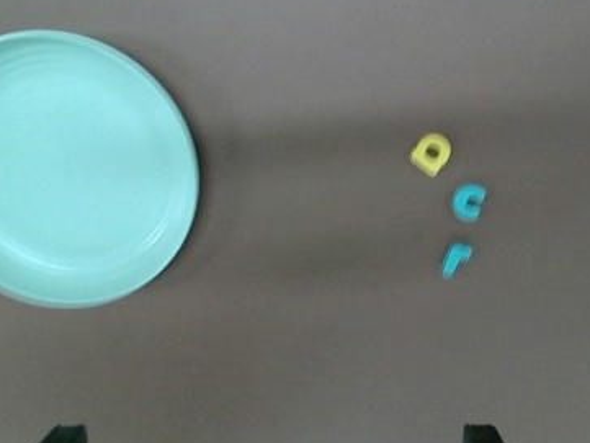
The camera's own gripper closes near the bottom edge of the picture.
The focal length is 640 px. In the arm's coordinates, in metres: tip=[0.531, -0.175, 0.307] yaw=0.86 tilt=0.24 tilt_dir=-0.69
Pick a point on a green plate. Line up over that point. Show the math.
Green plate: at (56, 174)
Going straight down, the gripper lands at: (299, 145)
Gap right in the picture ≈ -0.178 m
Gap up in the picture ≈ -0.014 m
Picture right, in the arm's axes = (cos(yaw), sin(yaw)) = (cos(0.86), sin(0.86)) = (0.652, 0.758)
Picture up, in the arm's axes = (-sin(yaw), cos(yaw)) = (-0.758, 0.652)
Move = gap right × picture right + gap up × picture up = -0.178 × (0.652, 0.758) + (-0.014) × (-0.758, 0.652) = (-0.105, -0.144) m
Target = tip + move = (0.531, -0.175) + (-0.105, -0.144) = (0.426, -0.319) m
Distance to move = √((-0.105)² + (-0.144)²) = 0.178 m
Already lined up (within 0.02 m)? 0.178 ≥ 0.02, so no
